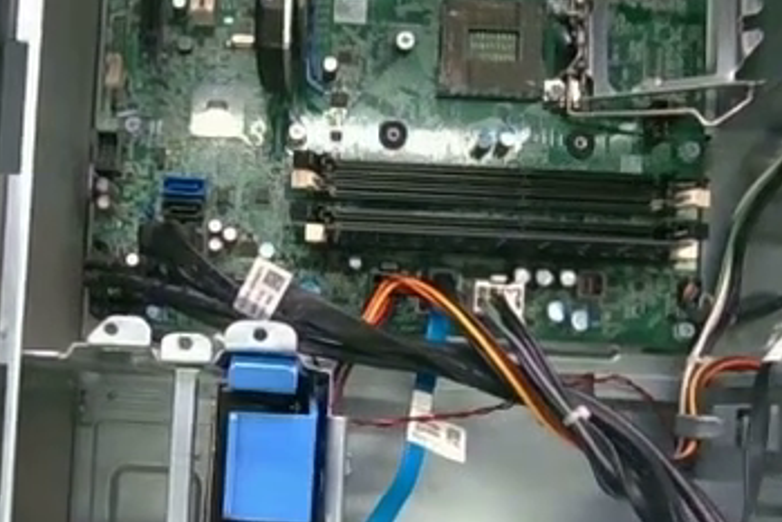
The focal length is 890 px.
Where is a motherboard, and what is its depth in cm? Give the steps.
Position in the image: (397, 36)
Edges: (101, 54), (663, 81)
Size in pixels = sqrt((663 - 101)^2 + (81 - 54)^2) = 563 px
Actual size: about 22.0 cm
Distance from the camera = focal length * actual size / size in pixels = 890 * 22.0 / 563 = 34.8 cm
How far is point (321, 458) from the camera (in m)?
0.22
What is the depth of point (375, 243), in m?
0.34
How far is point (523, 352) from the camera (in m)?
0.30
